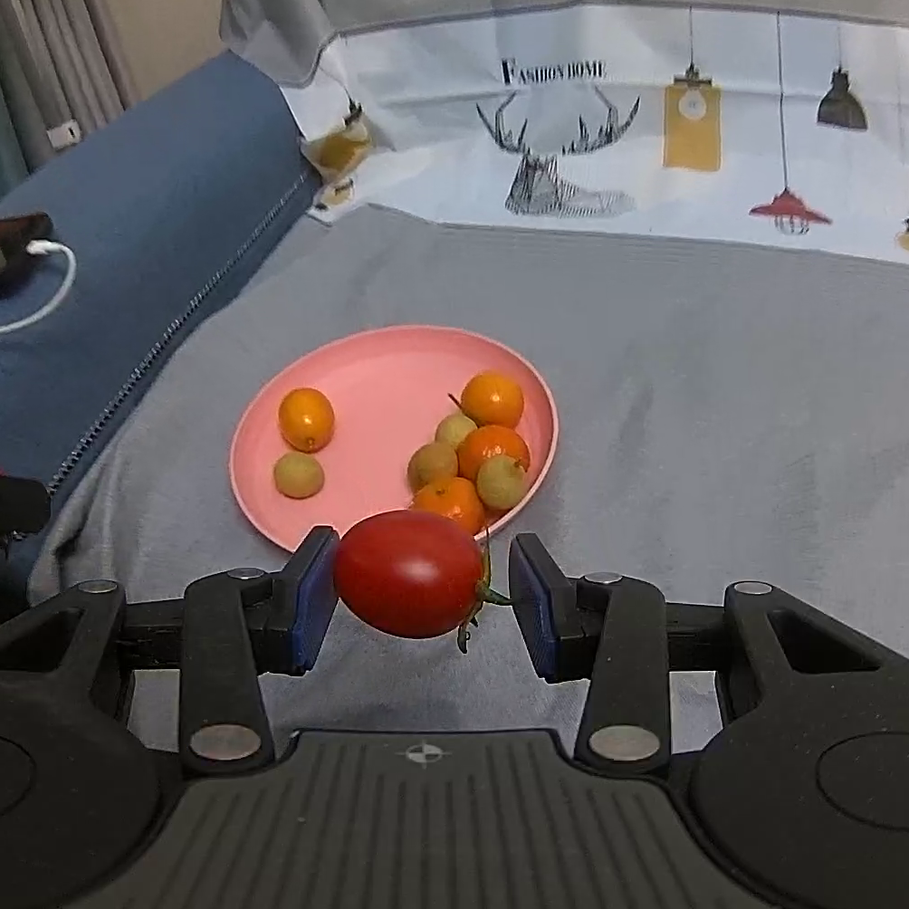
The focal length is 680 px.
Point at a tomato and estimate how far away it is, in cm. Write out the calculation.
Pixel: (408, 573)
Opposite edges: (406, 637), (437, 515)
Apparent size = sqrt((437 - 406)^2 + (637 - 515)^2) = 126 px
Physical size: about 2.6 cm
Distance = focal length * physical size / apparent size = 680 * 2.6 / 126 = 14.0 cm
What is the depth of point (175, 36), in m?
0.973
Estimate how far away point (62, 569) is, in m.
0.364
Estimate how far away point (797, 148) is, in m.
0.592
